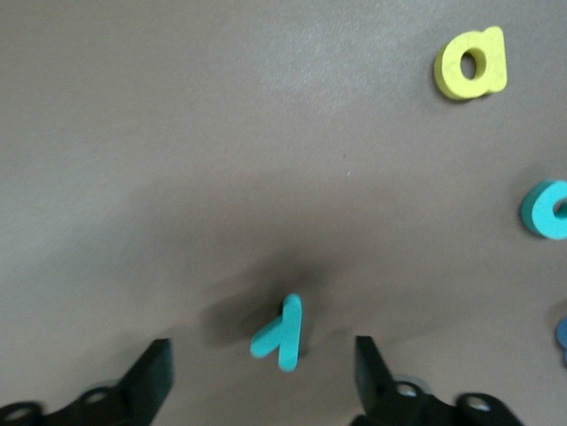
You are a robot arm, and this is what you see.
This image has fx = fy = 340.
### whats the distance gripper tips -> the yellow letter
About 6.3in from the yellow letter.

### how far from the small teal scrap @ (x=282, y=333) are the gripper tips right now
approx 0.6in

